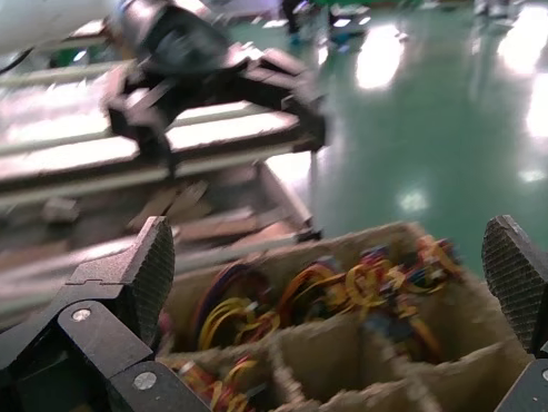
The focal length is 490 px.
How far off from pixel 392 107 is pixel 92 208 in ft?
8.485

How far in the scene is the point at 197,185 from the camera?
1942 mm

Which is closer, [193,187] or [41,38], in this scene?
[41,38]

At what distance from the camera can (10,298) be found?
1338 mm

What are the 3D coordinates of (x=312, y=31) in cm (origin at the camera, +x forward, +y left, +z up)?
(550.3, -44.6, 198.6)

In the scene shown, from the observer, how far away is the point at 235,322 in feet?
1.542

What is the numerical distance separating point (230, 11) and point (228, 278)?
606.1 centimetres

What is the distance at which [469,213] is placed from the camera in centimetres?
244.8

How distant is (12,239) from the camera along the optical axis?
1717 millimetres

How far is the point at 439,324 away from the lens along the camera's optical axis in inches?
18.76

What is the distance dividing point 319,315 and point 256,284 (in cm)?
7.1

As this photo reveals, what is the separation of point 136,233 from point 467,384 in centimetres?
141.9

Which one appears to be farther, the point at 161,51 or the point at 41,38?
the point at 41,38

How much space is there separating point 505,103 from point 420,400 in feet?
12.378

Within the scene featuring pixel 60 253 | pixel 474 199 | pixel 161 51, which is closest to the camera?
pixel 161 51

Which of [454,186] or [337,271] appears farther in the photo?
[454,186]

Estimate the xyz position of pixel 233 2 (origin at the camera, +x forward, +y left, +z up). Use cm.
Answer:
(596.8, 48.9, 249.9)

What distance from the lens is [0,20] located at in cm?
50.6

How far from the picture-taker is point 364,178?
2.845 m

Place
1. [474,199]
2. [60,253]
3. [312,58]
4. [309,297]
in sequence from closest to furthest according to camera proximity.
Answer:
[309,297] → [60,253] → [474,199] → [312,58]

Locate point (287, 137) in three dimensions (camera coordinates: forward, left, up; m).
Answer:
(1.197, -0.034, 0.169)

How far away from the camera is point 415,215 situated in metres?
2.464

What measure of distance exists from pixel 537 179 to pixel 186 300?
2.685m
